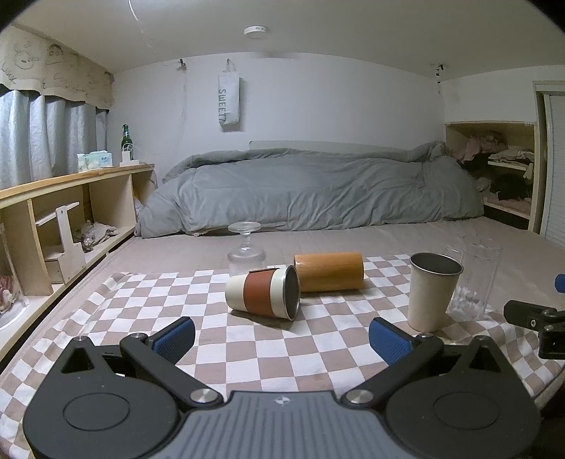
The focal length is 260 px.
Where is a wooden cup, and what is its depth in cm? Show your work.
Location: (330, 270)
Endpoints: (328, 253), (330, 291)
Span in the image = √((330 − 328)² + (291 − 253)²) = 38 px
Real span ≈ 6.8 cm
Depth = focal length × real span / span in the image = 260 × 6.8 / 38 = 46.5 cm
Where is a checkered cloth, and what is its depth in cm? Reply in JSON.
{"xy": [141, 317], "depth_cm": 39.3}
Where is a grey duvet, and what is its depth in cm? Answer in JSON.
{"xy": [311, 186], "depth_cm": 118.2}
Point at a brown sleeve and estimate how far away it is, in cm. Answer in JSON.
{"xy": [263, 294], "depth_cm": 37.8}
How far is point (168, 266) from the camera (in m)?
0.75
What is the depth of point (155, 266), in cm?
74.7
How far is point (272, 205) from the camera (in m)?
1.12
